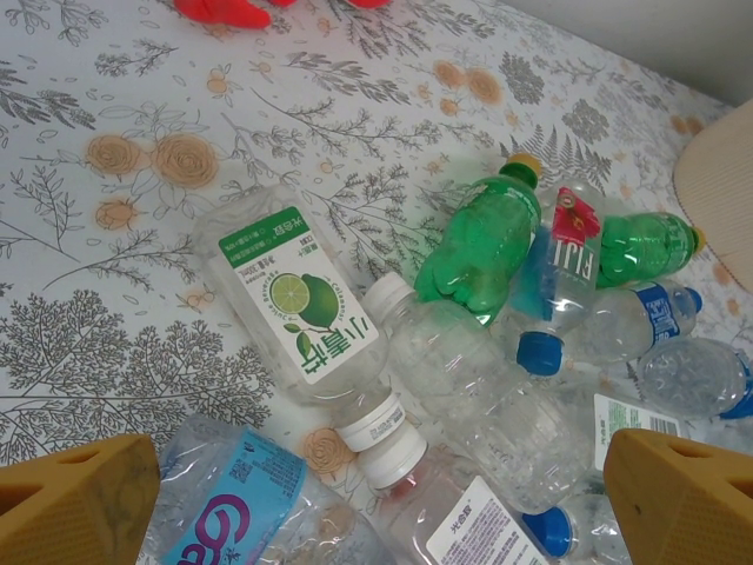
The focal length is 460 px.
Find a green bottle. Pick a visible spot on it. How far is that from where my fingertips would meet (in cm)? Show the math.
Where the fingertips would meet: at (380, 455), depth ≈ 9.3 cm
Green bottle: at (487, 238), depth ≈ 31.2 cm
Ahead = object depth − fingertip depth = 31.2 − 9.3 = 21.9 cm
Right of the fingertips ≈ 7.6 cm
Down from the fingertips ≈ -6.5 cm
Straight-line distance = √(ahead² + right² + down²) = √(21.9² + 7.6² + (-6.5)²) = 24.1 cm
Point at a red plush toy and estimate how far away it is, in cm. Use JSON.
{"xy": [239, 17], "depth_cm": 33.4}
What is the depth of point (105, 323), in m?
0.25
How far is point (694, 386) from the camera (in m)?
0.34
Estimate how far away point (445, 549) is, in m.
0.25
